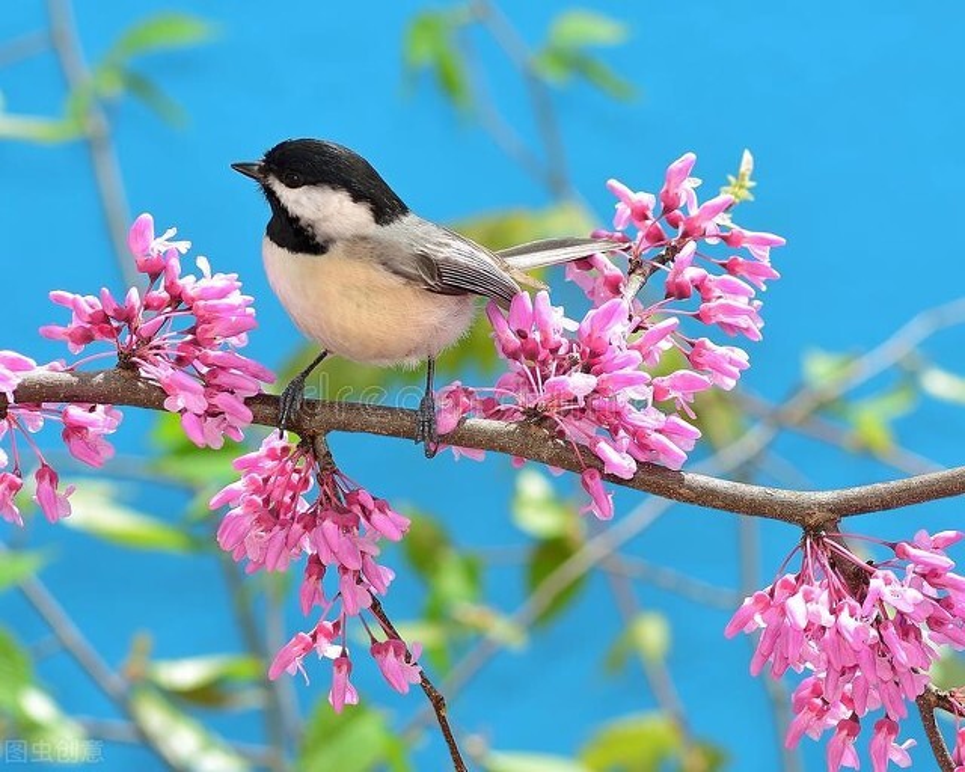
The z-distance from the camera to the bird at (379, 266) is 44.8 cm.
Side to side, the width of the bird at (379, 266) is about 5.4 cm.
